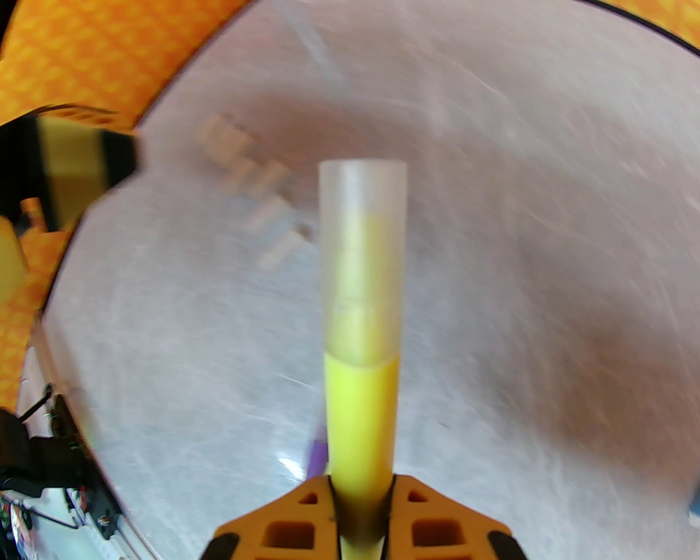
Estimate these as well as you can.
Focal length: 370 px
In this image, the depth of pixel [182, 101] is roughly 15.5 in.
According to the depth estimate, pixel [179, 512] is 9.3 in from the camera.
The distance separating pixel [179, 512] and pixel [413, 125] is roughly 14.0 in.
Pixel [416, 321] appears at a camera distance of 8.3 in.
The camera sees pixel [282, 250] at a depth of 10.2 in.
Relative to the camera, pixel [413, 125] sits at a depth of 9.7 in.
